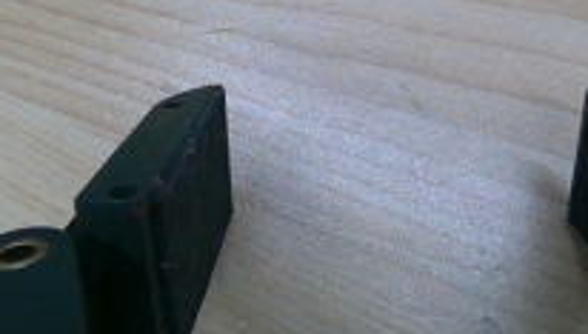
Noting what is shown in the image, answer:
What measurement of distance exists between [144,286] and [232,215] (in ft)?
0.138

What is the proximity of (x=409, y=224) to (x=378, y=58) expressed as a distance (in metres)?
0.034

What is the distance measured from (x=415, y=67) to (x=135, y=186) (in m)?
0.068

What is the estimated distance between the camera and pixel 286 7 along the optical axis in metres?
0.126

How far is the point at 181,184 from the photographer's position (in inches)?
2.91

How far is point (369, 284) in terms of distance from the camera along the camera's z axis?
0.102 metres

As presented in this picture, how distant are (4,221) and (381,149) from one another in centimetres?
6.6

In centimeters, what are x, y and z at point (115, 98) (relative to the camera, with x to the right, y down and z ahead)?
(-3.3, -1.3, 12.0)

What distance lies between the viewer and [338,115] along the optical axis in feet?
0.376

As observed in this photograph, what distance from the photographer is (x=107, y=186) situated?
0.225ft

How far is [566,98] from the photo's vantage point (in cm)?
11.2

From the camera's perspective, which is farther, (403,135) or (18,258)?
(403,135)

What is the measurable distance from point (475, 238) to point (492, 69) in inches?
1.34

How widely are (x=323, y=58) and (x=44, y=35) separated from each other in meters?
0.056

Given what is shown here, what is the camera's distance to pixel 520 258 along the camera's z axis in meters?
0.101

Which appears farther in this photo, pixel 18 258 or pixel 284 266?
pixel 284 266

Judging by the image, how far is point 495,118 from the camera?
11.2cm

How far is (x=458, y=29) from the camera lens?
0.395 ft

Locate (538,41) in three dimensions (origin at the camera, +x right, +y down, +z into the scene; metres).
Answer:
(0.049, -0.025, 0.118)

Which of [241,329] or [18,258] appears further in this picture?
[241,329]

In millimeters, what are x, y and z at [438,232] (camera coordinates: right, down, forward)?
(24, 11, 104)
